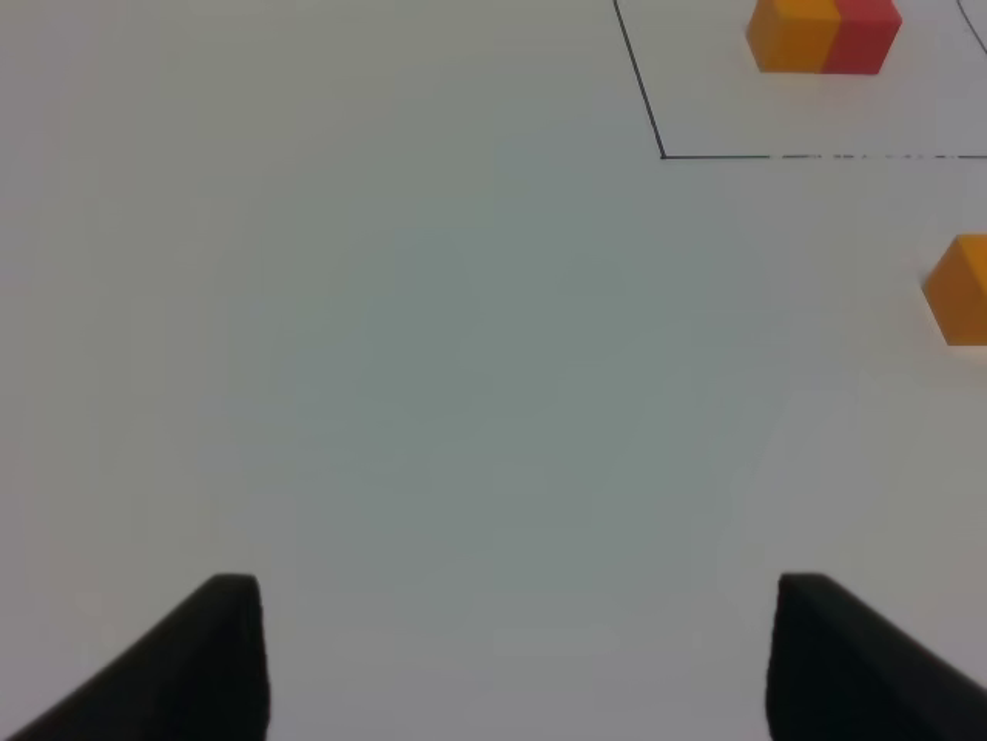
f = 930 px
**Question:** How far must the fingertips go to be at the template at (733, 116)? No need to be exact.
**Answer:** ~40 centimetres

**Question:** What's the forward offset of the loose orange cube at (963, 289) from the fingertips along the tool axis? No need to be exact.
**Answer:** ~26 centimetres

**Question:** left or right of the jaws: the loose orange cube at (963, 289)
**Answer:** right

